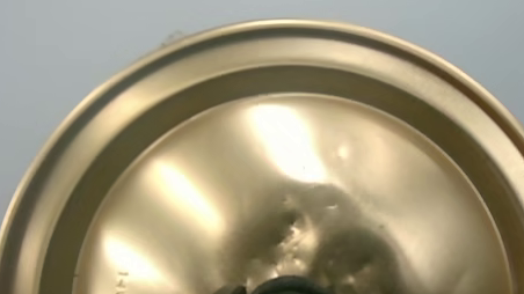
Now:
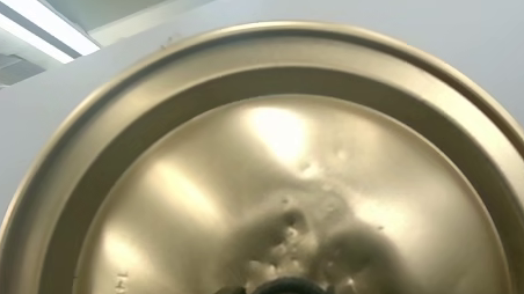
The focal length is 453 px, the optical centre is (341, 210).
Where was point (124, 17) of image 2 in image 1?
out of view
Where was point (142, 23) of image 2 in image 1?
out of view
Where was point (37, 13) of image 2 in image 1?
out of view
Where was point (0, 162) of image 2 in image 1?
out of view
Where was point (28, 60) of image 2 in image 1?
out of view
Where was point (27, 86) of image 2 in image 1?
out of view
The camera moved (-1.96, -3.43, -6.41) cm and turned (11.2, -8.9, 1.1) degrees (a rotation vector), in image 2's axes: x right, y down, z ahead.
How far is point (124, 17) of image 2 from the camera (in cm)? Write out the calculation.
In image 1: out of view, so can't triangulate
Estimated depth ≈ 281.0 cm
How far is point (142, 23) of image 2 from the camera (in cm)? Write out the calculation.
In image 1: out of view, so can't triangulate
Estimated depth ≈ 281.5 cm
